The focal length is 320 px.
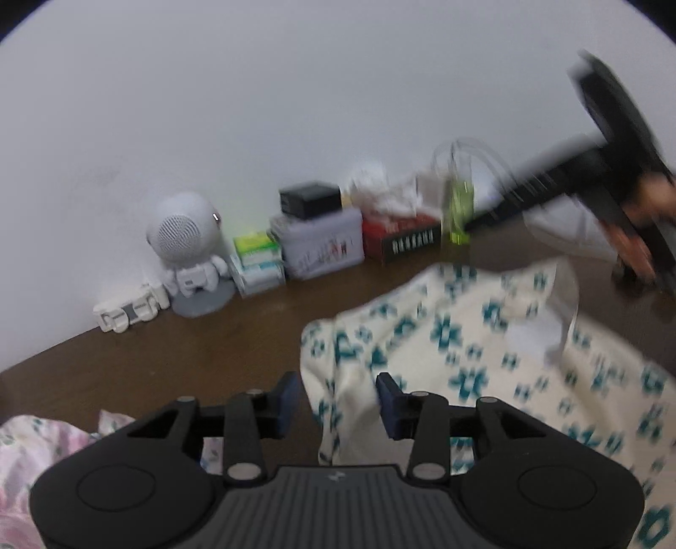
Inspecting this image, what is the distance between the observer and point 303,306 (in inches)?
12.62

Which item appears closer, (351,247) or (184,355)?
(184,355)

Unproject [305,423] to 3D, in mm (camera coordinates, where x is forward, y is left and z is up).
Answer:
(206, 24, -86)

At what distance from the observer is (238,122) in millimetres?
311

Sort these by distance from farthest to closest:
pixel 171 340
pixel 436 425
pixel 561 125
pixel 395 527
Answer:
pixel 561 125, pixel 171 340, pixel 436 425, pixel 395 527

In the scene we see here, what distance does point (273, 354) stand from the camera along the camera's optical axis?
0.27 metres

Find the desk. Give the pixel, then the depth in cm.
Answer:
(190, 351), 27.7 cm

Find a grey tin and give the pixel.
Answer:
(323, 245)

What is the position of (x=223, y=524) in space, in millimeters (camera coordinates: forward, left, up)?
(41, 20, -38)

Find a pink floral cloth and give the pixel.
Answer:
(25, 456)

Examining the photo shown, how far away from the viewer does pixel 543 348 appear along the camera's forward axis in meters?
0.23

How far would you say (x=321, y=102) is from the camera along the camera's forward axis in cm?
34.0

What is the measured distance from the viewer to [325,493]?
51 millimetres

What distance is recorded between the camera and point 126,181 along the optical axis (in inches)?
11.01

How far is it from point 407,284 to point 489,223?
0.13 metres

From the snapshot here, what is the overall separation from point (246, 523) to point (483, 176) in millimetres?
611

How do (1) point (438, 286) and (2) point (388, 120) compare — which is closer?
(1) point (438, 286)

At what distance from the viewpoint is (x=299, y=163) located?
1.213ft

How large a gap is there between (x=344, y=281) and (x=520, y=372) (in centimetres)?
21.1

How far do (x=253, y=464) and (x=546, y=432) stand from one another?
7.6 cm
